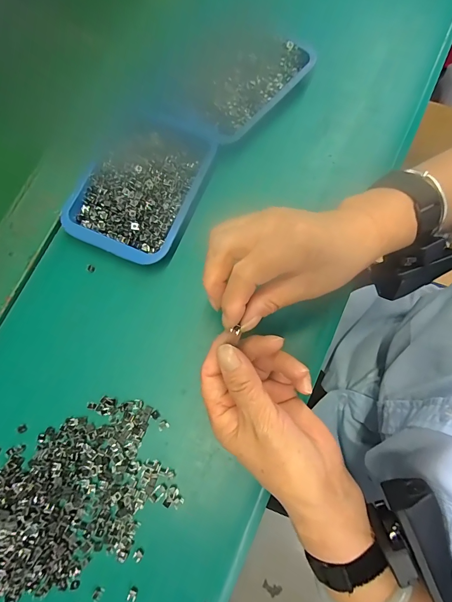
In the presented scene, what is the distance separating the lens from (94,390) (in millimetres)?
305

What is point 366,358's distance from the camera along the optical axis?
41.1 cm

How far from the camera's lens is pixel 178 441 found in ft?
0.960

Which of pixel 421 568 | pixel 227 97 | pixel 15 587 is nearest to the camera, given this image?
pixel 421 568

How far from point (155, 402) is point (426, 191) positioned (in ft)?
0.945

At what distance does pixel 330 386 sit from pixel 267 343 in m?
0.241

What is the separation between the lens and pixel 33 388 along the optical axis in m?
0.309

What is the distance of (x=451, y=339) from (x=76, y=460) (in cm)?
32.9

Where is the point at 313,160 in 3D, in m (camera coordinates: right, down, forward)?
(0.094, -0.150, 0.347)

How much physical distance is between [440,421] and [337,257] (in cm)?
13.0

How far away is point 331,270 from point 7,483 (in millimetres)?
325

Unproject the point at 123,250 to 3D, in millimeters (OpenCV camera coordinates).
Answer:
(-99, -48, 313)

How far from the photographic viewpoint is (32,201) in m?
0.346

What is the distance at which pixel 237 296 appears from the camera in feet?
0.674

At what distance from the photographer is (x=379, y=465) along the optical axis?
11.52 inches

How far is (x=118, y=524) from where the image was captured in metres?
0.276

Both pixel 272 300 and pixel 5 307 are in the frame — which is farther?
pixel 5 307

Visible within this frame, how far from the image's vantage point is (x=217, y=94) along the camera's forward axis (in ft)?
1.089

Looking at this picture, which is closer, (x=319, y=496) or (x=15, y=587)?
(x=319, y=496)

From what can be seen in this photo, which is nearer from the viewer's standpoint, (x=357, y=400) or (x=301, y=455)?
(x=301, y=455)

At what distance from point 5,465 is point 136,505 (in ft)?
0.409

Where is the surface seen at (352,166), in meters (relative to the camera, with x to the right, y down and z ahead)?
(0.136, -0.145, 0.348)

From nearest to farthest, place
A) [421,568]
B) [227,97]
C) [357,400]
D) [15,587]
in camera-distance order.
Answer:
[421,568], [15,587], [227,97], [357,400]
